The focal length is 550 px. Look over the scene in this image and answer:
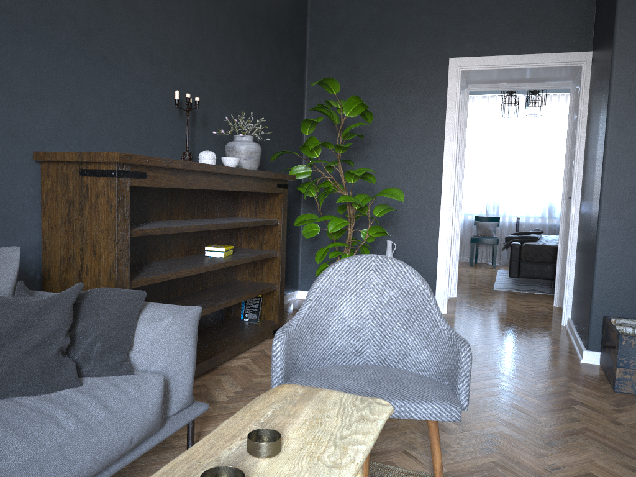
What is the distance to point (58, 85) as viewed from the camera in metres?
2.49

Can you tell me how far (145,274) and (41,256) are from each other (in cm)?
46

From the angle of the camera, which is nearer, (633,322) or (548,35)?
(633,322)

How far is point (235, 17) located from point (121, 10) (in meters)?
1.28

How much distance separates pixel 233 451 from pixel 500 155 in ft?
28.9

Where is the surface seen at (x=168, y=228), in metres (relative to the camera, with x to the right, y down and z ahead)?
(-0.73, -0.09, 2.70)

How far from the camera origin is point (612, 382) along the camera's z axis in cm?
314

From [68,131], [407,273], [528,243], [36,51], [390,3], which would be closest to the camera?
[407,273]

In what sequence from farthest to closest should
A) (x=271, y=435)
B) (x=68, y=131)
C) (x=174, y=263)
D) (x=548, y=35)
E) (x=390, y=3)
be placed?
(x=390, y=3)
(x=548, y=35)
(x=174, y=263)
(x=68, y=131)
(x=271, y=435)

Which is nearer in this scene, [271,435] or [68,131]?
[271,435]

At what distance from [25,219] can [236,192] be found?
72.7 inches

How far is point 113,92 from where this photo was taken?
9.32ft

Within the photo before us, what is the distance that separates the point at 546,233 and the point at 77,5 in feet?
26.3

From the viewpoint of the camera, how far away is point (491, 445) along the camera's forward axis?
7.65 feet

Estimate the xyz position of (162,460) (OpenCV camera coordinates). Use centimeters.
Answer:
(-59, 81, 210)

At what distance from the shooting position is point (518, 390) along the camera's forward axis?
9.96 feet

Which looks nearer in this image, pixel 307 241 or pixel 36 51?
pixel 36 51

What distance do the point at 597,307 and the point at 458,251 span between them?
92.4 inches

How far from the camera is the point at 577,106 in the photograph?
5.37 meters

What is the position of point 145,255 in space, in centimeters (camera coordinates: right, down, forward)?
(-97, 5, 310)

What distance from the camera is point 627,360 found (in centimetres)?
302

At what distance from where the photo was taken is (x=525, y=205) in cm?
900

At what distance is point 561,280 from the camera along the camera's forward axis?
553 centimetres
